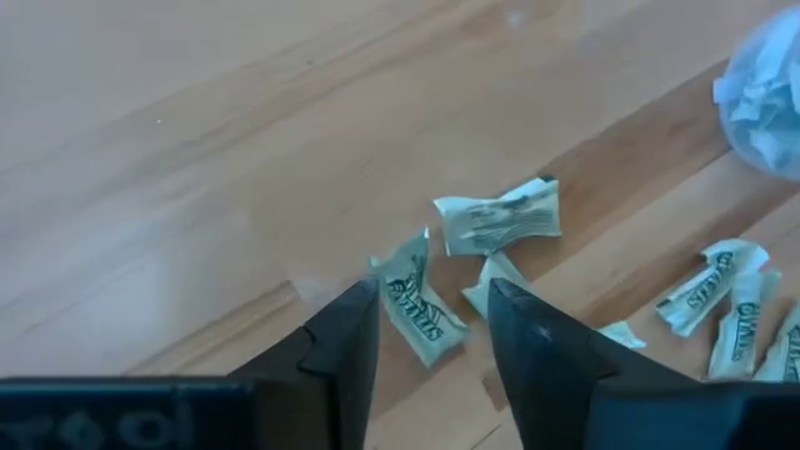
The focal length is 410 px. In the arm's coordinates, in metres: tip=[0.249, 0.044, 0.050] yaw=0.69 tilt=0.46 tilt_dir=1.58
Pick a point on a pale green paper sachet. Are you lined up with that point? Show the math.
Pale green paper sachet: pixel (426, 320)
Where the gripper would land: (385, 277)
Gap right in the picture ≈ 0.016 m
Gap up in the picture ≈ -0.018 m
Picture right, in the arm's axes = (cos(yaw), sin(yaw)) = (cos(0.69), sin(0.69)) = (0.771, 0.637)
Picture up, in the arm's axes = (-sin(yaw), cos(yaw)) = (-0.637, 0.771)
Move = gap right · picture right + gap up · picture up = 0.016 · (0.771, 0.637) + (-0.018) · (-0.637, 0.771) = (0.024, -0.004) m
Goal = tip + move = (0.249, 0.044) + (0.024, -0.004) = (0.273, 0.040) m
Length of the move = √(0.024² + (-0.004)²) = 0.024 m
Lined up (within 0.02 m)? 0.024 ≥ 0.02, so no
